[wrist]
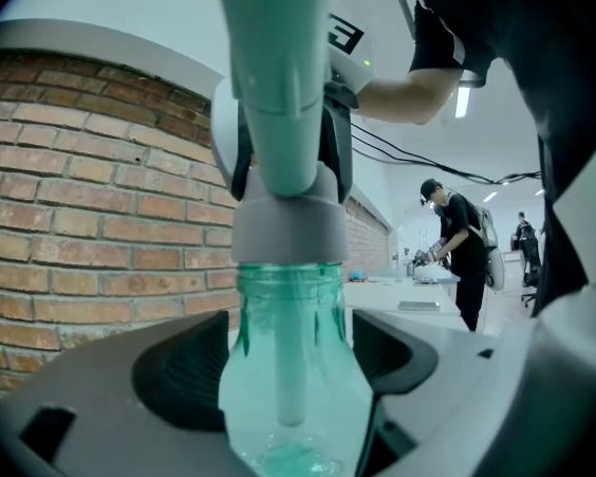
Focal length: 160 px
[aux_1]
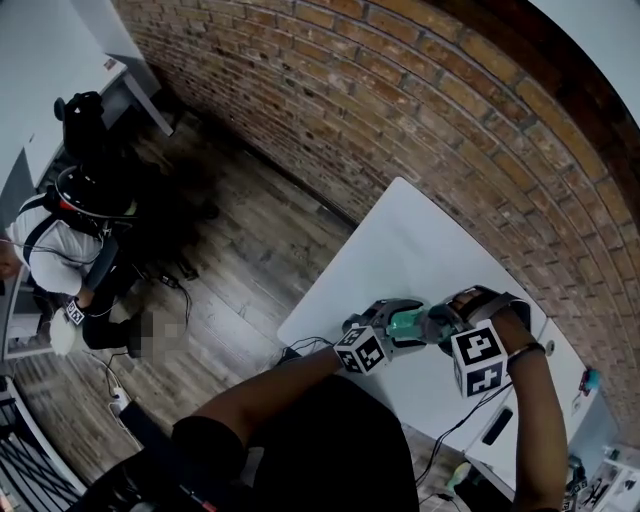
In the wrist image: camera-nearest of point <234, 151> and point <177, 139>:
point <234, 151>
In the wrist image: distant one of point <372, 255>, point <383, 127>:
point <383, 127>
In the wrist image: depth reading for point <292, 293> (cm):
7
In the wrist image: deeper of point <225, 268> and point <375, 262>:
point <375, 262>
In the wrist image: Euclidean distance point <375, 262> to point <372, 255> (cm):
19
